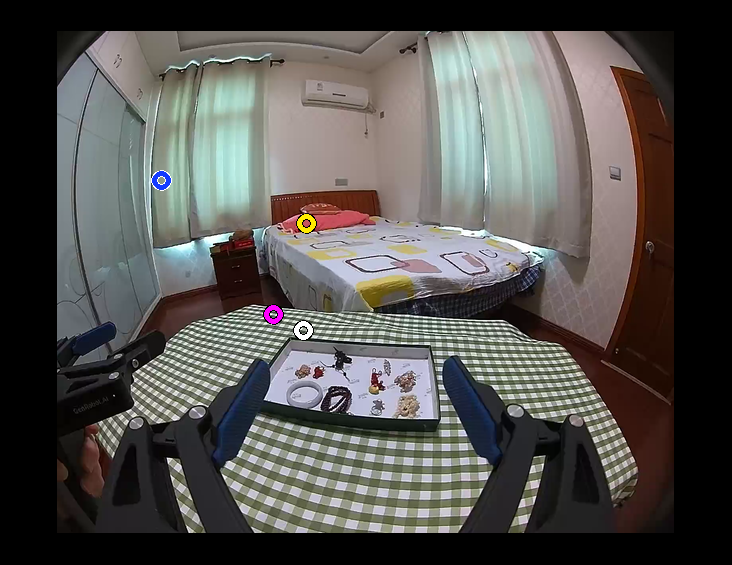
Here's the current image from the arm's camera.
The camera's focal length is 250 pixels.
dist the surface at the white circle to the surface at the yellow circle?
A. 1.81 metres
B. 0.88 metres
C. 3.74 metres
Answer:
A
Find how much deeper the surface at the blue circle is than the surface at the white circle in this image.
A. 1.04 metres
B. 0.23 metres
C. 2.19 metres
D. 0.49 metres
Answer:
A
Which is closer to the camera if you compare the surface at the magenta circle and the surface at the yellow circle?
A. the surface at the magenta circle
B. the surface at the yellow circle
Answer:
A
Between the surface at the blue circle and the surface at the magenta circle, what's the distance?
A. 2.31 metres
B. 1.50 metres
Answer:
A
